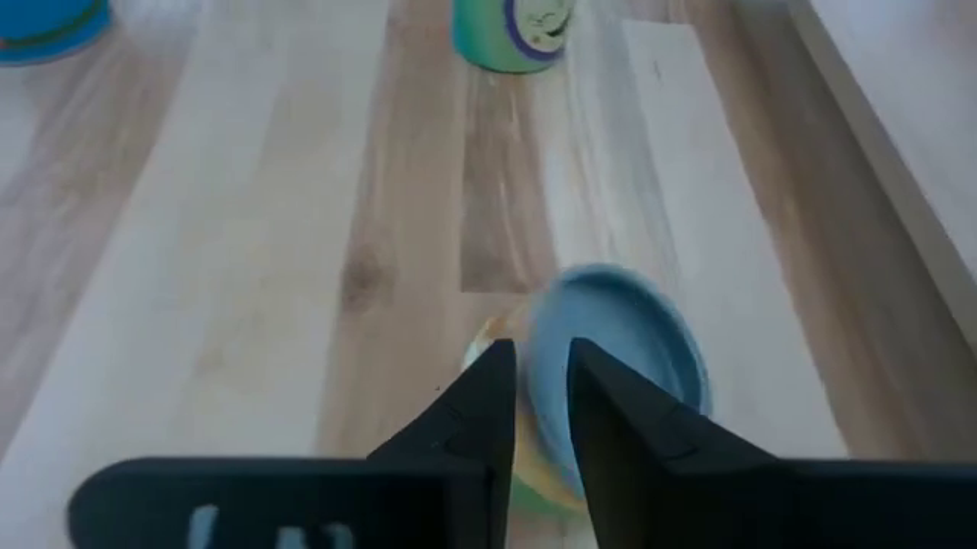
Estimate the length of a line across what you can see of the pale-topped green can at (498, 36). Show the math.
Actual span ≈ 5.6 cm
Opposite edges: (454, 36), (565, 36)
Span in the image = 565 - 454 = 111 px
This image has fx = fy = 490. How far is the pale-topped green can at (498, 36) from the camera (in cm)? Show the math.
Distance = focal length * actual span / span in the image = 490 * 5.6 / 111 = 24.7 cm
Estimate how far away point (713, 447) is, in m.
0.060
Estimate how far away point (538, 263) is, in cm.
19.1
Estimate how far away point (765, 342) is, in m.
0.181
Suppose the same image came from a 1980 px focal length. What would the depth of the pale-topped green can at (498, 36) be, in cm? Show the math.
Distance = focal length * actual span / span in the image = 1980 * 5.6 / 111 = 99.9 cm
